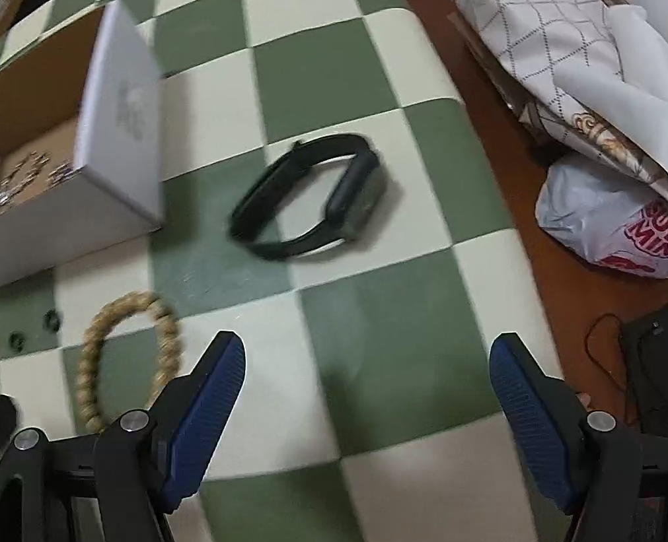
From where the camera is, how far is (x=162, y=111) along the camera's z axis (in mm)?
232

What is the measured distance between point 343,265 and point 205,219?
0.258 ft

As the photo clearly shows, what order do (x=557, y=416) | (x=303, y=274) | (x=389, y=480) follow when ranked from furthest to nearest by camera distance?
(x=303, y=274) → (x=389, y=480) → (x=557, y=416)

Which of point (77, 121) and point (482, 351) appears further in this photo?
point (77, 121)

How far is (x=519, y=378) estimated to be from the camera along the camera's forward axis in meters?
0.086

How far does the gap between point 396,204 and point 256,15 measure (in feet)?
0.576

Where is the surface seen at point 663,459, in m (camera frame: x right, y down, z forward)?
(0.063, 0.040, 0.054)

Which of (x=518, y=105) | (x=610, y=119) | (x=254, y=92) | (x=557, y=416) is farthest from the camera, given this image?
(x=518, y=105)

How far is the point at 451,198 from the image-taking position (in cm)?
19.3

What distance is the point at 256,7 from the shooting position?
0.244 meters

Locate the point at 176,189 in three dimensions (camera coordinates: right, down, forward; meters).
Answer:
(-0.090, -0.045, 0.217)

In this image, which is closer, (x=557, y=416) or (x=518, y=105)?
(x=557, y=416)

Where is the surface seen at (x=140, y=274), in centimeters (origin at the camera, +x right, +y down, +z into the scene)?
(-10.7, 0.4, 20.8)

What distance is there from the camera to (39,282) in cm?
21.9

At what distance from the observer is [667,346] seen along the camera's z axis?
1.693 feet

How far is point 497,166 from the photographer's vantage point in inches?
25.98

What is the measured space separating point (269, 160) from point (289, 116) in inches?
1.16

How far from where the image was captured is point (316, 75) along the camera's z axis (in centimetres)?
22.1

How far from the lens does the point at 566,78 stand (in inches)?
17.56

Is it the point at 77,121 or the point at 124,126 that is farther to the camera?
the point at 77,121

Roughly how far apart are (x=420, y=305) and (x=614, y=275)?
59.3 centimetres

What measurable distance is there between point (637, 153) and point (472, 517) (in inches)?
18.38

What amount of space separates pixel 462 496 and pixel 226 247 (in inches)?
6.57
